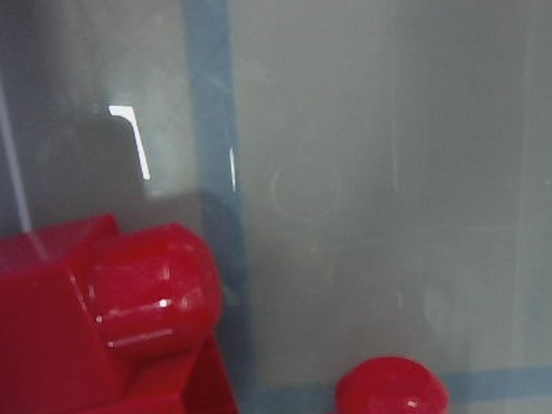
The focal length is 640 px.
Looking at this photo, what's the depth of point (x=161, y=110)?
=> 14.9 centimetres
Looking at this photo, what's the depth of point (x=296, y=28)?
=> 14.4 centimetres
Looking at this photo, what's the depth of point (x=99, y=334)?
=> 12.6 centimetres
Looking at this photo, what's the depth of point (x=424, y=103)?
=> 14.9 centimetres
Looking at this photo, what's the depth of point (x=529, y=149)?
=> 15.2 centimetres
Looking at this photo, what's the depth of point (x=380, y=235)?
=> 15.8 centimetres
